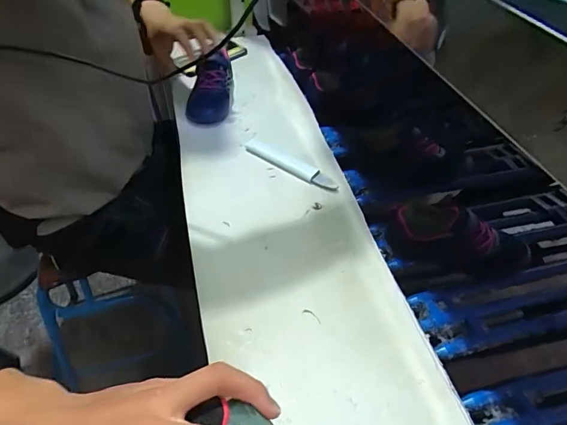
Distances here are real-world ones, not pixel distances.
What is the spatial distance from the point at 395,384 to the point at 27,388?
325mm

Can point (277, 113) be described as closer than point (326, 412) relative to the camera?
No

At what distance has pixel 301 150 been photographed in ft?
2.29

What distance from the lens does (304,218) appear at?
0.59m

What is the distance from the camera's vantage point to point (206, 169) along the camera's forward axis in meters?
0.69

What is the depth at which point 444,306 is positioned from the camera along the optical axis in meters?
0.57

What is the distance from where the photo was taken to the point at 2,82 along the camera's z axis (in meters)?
0.54

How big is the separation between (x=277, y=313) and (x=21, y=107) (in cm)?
43.7

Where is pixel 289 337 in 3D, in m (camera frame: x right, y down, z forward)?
(0.006, 0.136, 0.462)

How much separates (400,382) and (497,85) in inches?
26.01

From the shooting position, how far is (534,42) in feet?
2.50

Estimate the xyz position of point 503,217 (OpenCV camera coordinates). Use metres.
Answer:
(0.367, 0.009, 0.708)

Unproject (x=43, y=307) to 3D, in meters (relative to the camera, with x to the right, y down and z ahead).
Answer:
(-0.521, 0.207, 0.919)

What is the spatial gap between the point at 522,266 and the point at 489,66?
0.43 m

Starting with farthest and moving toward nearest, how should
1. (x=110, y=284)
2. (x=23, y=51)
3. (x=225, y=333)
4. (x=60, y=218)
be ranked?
1. (x=110, y=284)
2. (x=60, y=218)
3. (x=23, y=51)
4. (x=225, y=333)

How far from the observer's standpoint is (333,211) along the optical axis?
59.5cm

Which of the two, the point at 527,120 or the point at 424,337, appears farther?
the point at 527,120

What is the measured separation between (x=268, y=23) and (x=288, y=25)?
53 millimetres

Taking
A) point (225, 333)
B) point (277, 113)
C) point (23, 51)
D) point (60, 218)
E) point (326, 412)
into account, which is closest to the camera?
point (326, 412)

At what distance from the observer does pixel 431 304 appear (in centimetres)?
56.8

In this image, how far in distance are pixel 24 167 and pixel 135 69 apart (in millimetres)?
224

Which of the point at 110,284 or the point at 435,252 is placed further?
the point at 110,284

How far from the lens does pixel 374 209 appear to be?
704 mm
